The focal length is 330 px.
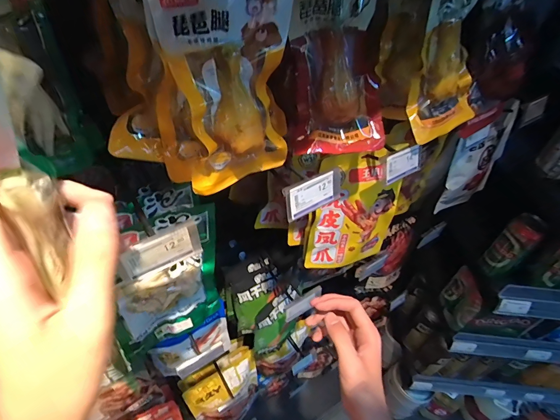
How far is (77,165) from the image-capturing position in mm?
392

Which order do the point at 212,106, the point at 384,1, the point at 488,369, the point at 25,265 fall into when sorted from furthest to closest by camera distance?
1. the point at 488,369
2. the point at 384,1
3. the point at 212,106
4. the point at 25,265

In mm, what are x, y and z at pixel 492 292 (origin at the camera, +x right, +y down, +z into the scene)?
(500, 195, 775)

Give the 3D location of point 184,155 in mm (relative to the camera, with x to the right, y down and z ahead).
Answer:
(-104, -60, 359)

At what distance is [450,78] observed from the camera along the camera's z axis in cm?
41.5

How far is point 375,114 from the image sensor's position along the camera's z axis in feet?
1.36

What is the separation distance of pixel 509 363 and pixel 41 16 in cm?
135.3

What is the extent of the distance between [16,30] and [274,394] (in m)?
1.36

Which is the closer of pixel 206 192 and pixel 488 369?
pixel 206 192

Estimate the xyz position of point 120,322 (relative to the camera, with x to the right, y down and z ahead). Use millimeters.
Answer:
(-222, 157, 456)

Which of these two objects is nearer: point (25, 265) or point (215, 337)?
point (25, 265)

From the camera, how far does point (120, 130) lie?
0.34 meters

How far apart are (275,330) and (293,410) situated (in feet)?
2.58

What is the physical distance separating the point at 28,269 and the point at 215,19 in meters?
0.22

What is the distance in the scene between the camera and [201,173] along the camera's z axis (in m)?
0.34

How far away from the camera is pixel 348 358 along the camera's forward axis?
368mm

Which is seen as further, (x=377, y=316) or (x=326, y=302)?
(x=377, y=316)

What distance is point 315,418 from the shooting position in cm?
132.5

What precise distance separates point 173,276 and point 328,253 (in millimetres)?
293

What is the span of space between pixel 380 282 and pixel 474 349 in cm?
29.7

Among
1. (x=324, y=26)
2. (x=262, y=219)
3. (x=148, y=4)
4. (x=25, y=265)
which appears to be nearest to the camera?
(x=25, y=265)

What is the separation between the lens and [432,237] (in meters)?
0.78

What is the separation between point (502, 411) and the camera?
4.056 feet
